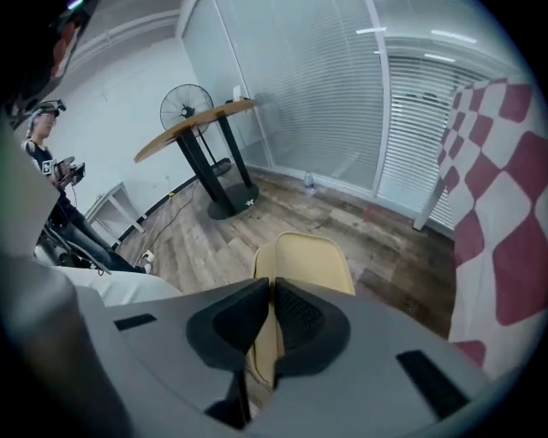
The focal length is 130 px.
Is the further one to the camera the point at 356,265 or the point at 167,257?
the point at 167,257

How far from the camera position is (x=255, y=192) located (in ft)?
3.885

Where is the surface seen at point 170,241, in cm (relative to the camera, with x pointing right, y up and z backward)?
(-97.1, -24.0, -99.4)

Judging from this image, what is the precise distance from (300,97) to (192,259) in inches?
51.96

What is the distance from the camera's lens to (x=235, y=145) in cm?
101.6

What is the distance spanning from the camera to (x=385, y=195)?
667 millimetres

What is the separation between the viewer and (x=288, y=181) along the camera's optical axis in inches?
46.61

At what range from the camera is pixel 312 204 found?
0.898 meters

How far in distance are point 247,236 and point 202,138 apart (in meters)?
1.794

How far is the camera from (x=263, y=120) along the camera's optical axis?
1021 mm

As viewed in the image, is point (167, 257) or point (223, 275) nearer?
point (223, 275)

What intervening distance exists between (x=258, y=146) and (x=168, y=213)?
56.44 inches

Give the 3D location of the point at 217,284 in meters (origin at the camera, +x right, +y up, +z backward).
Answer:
(-0.324, -0.381, -0.631)

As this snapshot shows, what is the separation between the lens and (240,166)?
113.1cm

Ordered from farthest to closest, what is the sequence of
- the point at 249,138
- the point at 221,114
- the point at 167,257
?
1. the point at 249,138
2. the point at 167,257
3. the point at 221,114

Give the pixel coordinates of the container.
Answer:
(302, 262)

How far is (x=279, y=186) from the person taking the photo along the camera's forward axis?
1.167 metres

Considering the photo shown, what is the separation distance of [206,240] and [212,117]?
32.05 inches
